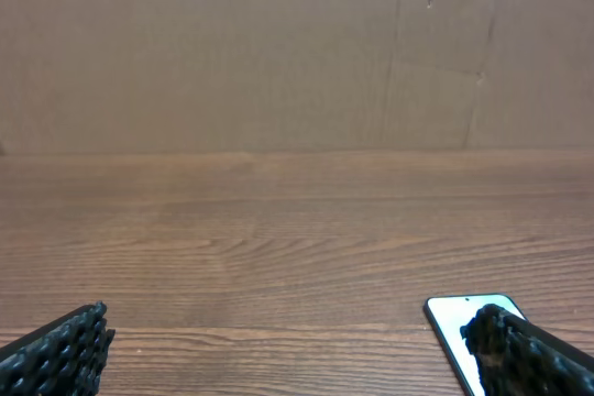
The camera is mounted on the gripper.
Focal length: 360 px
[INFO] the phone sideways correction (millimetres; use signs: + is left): -148
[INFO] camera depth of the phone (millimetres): 303
